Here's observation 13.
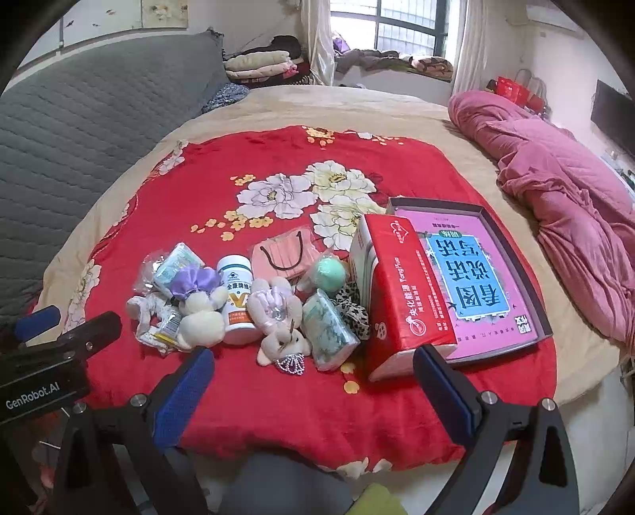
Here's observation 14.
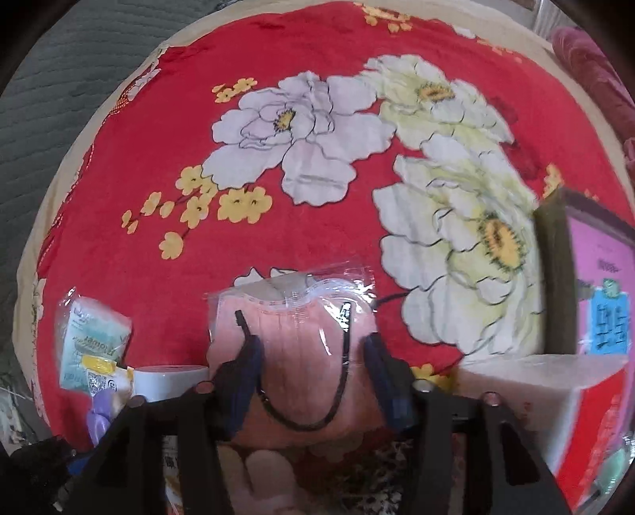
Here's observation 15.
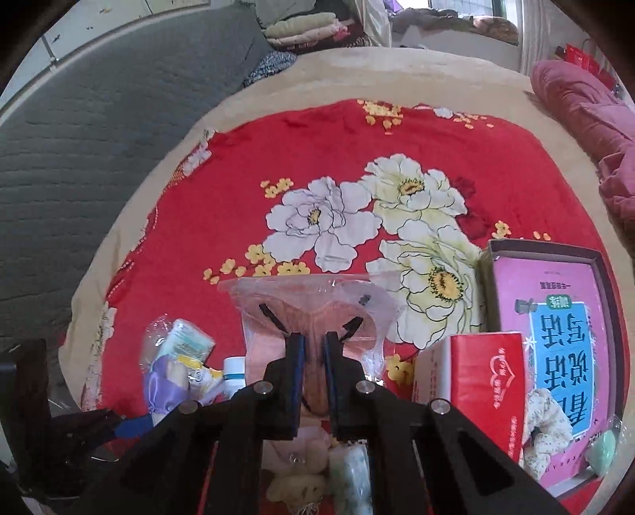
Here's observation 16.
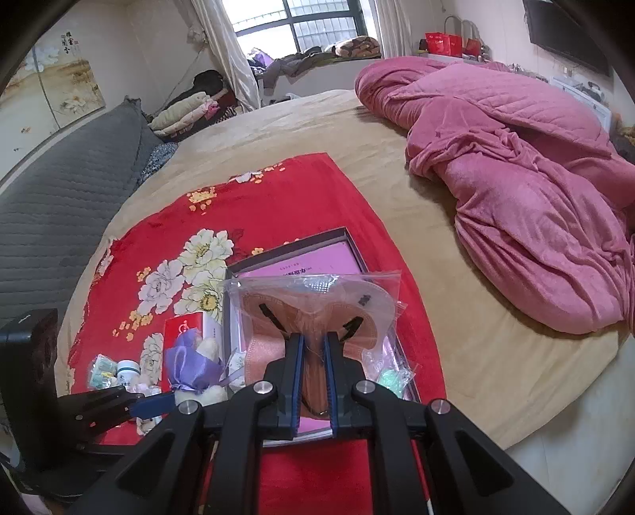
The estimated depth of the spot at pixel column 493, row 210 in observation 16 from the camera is 279 millimetres.
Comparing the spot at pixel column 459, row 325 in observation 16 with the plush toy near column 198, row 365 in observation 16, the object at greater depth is the spot at pixel column 459, row 325 in observation 16.
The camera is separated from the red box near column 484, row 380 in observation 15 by 115 millimetres.
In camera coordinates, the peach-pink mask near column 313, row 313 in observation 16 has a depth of 131 millimetres.
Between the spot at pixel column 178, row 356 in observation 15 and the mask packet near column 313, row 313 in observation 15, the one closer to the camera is the mask packet near column 313, row 313 in observation 15.
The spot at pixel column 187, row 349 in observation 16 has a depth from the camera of 157 millimetres.
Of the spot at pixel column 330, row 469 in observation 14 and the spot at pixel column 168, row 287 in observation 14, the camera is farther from the spot at pixel column 168, row 287 in observation 14.
